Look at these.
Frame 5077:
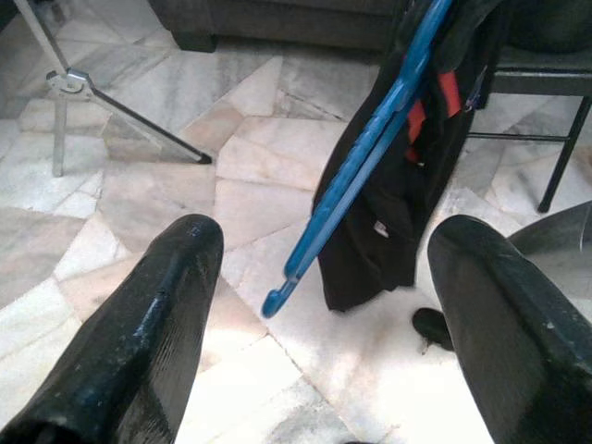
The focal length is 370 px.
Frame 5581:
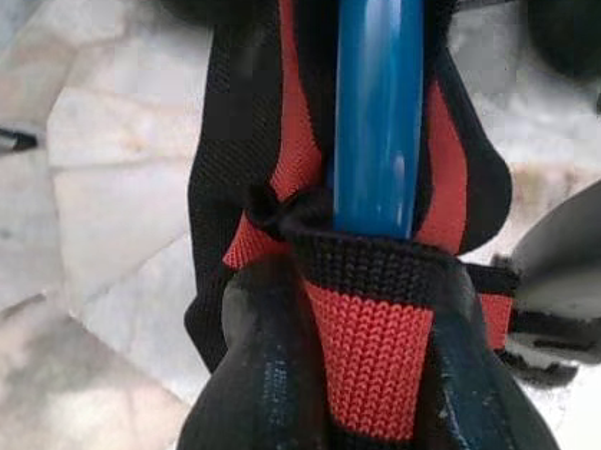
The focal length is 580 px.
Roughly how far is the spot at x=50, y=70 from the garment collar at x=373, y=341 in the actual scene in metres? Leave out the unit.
1.010
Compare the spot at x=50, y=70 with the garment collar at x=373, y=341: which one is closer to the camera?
garment collar at x=373, y=341
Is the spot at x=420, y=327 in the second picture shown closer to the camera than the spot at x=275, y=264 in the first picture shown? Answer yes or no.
Yes
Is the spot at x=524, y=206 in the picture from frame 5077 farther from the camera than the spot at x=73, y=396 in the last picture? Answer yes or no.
Yes
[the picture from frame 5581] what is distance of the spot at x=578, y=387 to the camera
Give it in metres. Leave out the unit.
0.716
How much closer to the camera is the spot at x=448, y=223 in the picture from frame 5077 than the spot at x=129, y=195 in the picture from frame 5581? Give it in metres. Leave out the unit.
0.755
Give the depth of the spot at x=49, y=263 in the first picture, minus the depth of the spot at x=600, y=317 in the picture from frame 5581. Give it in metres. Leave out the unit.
0.505
